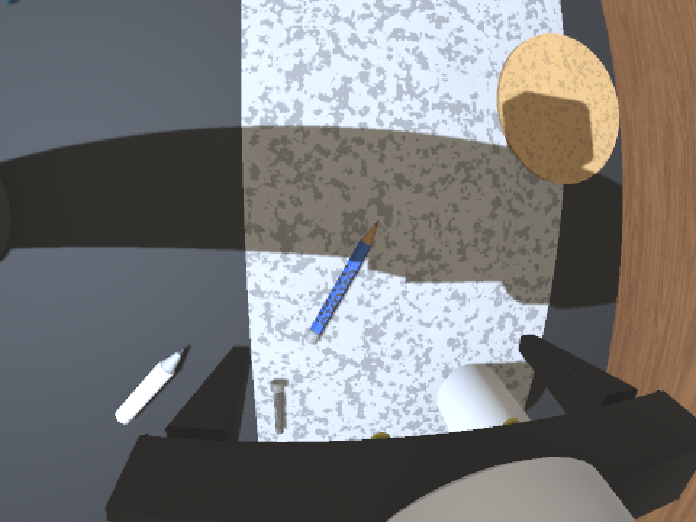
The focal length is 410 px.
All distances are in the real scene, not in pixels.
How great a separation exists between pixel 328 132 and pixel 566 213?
0.176 metres

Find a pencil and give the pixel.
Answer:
(341, 286)

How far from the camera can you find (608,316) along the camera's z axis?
29.5 centimetres

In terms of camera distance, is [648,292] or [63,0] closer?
[63,0]

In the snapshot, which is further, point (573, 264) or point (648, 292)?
point (648, 292)

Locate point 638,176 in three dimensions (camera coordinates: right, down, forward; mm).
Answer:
(476, -135, 552)

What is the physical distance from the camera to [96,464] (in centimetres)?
29.3

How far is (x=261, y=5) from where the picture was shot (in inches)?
8.43

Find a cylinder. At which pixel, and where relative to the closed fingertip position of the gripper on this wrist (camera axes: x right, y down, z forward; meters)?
[476,399], offset (0.067, 0.056, 0.099)

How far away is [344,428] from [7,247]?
29.4 cm

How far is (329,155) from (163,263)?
128 millimetres

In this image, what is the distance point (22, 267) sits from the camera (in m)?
0.242

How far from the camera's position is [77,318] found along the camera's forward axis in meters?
0.256

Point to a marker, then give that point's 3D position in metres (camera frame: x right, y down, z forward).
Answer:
(148, 387), at (-0.140, 0.091, 0.261)

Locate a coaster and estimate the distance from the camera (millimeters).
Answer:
(557, 109), 243 millimeters

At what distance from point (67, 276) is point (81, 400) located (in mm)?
109

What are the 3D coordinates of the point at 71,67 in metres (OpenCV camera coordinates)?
(-0.180, -0.130, 0.210)

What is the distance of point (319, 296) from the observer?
0.266m

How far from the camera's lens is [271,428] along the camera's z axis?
29.2 cm

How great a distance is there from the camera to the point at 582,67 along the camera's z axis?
0.236 meters

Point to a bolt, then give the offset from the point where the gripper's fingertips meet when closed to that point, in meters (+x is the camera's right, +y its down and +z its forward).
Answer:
(277, 390), offset (-0.065, 0.056, 0.120)
